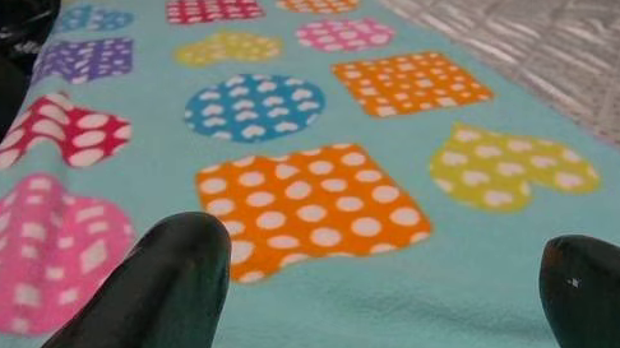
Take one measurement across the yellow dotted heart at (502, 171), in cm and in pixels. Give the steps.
True span ≈ 12.3 cm
Endpoints: (432, 158), (595, 189)
Span in the image = √((595 - 432)² + (189 - 158)²) = 166 px
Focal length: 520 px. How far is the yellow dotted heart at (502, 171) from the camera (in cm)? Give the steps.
Depth = focal length × true span / span in the image = 520 × 12.3 / 166 = 38.5 cm
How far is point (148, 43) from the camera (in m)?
0.632
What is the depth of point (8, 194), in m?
0.356
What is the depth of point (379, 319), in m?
0.279
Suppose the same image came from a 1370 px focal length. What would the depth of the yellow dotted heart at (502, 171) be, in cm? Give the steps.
Depth = focal length × true span / span in the image = 1370 × 12.3 / 166 = 101.5 cm
